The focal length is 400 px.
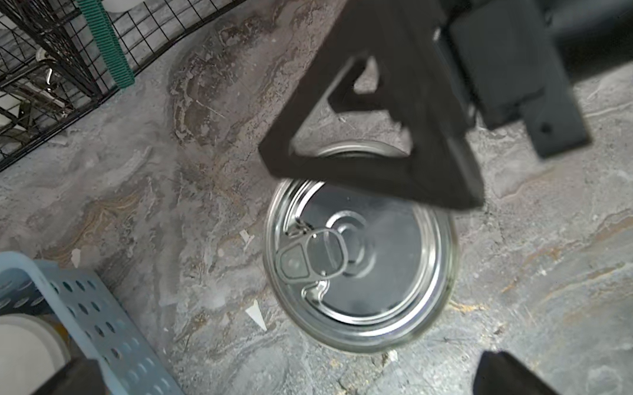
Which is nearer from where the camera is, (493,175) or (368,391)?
(368,391)

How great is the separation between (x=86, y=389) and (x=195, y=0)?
0.279 meters

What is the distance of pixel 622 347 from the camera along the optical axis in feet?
0.949

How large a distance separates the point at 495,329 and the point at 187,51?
286mm

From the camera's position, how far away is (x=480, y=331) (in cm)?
28.4

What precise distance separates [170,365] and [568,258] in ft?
0.909

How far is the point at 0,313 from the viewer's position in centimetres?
21.0

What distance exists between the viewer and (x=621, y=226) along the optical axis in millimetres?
298

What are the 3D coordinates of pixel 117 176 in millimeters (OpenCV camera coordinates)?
(-144, -15, 277)

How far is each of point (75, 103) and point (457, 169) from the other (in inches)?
11.06

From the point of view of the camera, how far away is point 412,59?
101mm

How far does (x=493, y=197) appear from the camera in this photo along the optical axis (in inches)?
11.59

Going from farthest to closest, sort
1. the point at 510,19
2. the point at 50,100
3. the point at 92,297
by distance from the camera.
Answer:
the point at 50,100 → the point at 92,297 → the point at 510,19

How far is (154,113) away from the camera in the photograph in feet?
0.930

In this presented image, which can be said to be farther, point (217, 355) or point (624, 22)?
point (217, 355)

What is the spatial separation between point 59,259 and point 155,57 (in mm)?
150

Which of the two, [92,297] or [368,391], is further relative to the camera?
[368,391]

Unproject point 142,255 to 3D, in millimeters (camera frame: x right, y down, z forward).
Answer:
(-121, 36, 273)

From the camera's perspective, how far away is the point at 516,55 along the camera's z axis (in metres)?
0.100

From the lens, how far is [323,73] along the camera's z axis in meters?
0.119

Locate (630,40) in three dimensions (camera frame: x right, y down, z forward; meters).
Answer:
(0.085, -0.041, 0.110)

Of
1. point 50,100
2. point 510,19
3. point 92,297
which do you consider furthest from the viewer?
point 50,100

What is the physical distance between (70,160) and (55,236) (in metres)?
0.051
